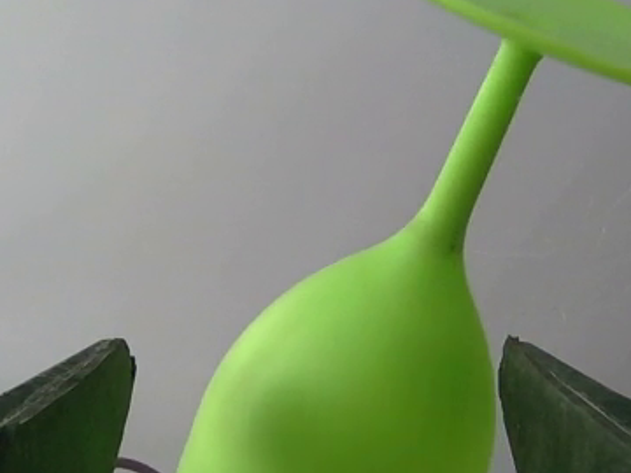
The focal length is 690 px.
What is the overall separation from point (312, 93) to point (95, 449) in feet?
1.98

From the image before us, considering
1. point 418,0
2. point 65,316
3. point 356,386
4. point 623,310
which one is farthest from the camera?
point 65,316

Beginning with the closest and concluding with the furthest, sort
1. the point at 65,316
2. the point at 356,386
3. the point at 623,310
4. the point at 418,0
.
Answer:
1. the point at 356,386
2. the point at 418,0
3. the point at 623,310
4. the point at 65,316

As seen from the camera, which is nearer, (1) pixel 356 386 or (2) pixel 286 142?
(1) pixel 356 386

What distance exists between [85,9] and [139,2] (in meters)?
0.06

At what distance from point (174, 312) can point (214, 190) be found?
14.5 centimetres

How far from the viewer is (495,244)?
0.72 m

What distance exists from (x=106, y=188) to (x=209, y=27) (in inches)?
7.86

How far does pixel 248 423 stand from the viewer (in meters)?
0.16

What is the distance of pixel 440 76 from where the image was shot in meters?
0.68

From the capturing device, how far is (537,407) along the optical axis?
120 millimetres

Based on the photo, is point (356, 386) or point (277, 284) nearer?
point (356, 386)

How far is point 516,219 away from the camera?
2.325 feet

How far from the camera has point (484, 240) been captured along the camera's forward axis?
715 mm

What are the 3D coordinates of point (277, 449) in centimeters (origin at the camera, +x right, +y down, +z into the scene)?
(-0.9, 4.9, 15.7)

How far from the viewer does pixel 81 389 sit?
0.385ft

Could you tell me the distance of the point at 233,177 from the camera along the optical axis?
28.41 inches

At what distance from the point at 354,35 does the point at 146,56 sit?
0.21 metres

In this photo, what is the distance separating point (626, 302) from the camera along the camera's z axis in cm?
71.6

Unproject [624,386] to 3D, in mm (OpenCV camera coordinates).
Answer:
(336, 163, 734)

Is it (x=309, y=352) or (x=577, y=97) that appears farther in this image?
(x=577, y=97)

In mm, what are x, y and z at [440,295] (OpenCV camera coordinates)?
(29, 14, 159)

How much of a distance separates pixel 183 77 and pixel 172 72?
1.2 centimetres
